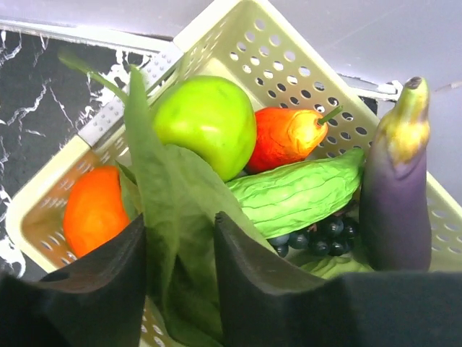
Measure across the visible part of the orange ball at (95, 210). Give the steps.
Actual size ≈ 3.8 cm
Endpoints: (64, 217), (123, 204)
Apparent size = √((123 − 64)² + (217 − 204)²) = 60 px
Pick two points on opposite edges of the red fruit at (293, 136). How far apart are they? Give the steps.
Actual size ≈ 3.6 cm
Endpoints: (293, 109), (294, 162)
Apparent size = √((294 − 293)² + (162 − 109)²) = 53 px
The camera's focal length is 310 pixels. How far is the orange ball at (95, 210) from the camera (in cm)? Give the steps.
Distance = focal length × actual size ÷ apparent size = 310 × 3.8 ÷ 60 = 19.6 cm
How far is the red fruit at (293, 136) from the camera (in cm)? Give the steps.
Distance = focal length × actual size ÷ apparent size = 310 × 3.6 ÷ 53 = 21.1 cm
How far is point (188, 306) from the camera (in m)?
0.127
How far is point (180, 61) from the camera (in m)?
0.194
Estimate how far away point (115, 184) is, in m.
0.191
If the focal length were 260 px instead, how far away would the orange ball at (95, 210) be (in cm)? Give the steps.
Distance = focal length × actual size ÷ apparent size = 260 × 3.8 ÷ 60 = 16.5 cm
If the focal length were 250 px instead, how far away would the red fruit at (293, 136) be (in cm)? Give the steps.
Distance = focal length × actual size ÷ apparent size = 250 × 3.6 ÷ 53 = 17.0 cm
